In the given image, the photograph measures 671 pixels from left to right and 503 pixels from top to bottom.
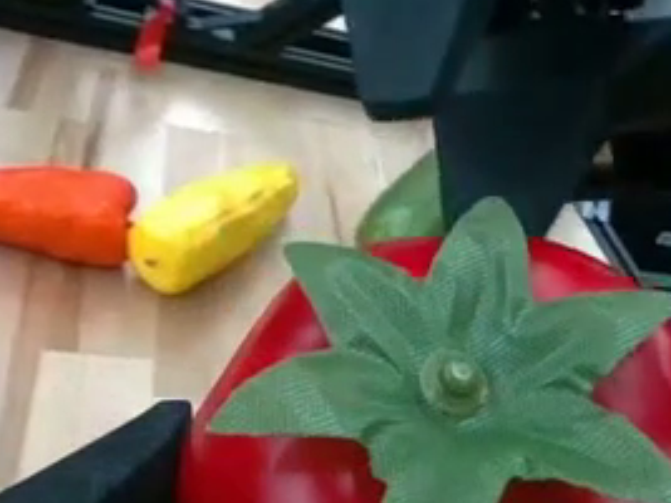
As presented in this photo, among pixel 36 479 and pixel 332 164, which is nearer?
pixel 36 479

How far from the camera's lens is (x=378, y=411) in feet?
0.27

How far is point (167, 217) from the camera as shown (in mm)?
361

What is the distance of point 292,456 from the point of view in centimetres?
8.4

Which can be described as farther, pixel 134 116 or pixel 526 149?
pixel 134 116

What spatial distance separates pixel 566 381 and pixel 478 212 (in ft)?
0.08

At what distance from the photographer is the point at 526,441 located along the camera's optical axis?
0.08m

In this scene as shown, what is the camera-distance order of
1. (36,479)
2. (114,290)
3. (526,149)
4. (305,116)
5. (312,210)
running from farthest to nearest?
(305,116), (312,210), (114,290), (526,149), (36,479)

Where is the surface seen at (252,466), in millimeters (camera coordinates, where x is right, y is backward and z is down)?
(-9, -85, 23)

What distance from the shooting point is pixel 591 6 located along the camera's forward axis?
18.1cm

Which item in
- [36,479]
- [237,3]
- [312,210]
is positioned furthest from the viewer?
[237,3]

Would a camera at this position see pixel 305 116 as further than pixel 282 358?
Yes

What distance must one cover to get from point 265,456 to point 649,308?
46mm

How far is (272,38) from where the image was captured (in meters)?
0.57

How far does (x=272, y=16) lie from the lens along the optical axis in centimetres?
56.1

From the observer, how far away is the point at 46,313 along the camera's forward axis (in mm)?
343

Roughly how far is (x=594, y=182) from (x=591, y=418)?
0.518 ft

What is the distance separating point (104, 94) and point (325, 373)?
1.474 ft

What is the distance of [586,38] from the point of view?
0.571ft

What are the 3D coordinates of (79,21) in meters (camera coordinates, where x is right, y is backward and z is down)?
(-0.162, -0.532, -0.145)

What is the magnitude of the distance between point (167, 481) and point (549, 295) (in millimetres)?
50

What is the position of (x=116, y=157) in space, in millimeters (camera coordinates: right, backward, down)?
(-117, -449, -50)

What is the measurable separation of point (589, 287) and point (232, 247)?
29.5 cm
